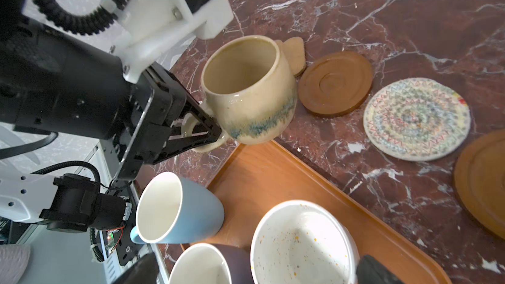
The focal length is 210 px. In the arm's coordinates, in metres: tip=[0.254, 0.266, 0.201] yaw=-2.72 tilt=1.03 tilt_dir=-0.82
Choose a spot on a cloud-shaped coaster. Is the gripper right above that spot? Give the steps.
Cloud-shaped coaster: pixel (295, 53)
Spot straight below the gripper: (326, 261)
Error right in the picture ~ -0.002 m
Error up in the picture ~ 0.324 m
Picture right, in the arm's axes = (cos(yaw), sin(yaw)) = (cos(-2.72), sin(-2.72)) = (-0.912, -0.409)
Picture up, in the arm's axes = (-sin(yaw), cos(yaw)) = (0.409, -0.912)
Move = error right * picture right + error up * picture up = -0.002 * (-0.912, -0.409) + 0.324 * (0.409, -0.912) = (0.134, -0.295) m
Goal = tip + move = (0.254, 0.266) + (0.134, -0.295) = (0.388, -0.029) m
Distance to move = sqrt(0.134**2 + (-0.295)**2) = 0.324 m
Lined up (within 0.02 m)? 0.324 >= 0.02, so no
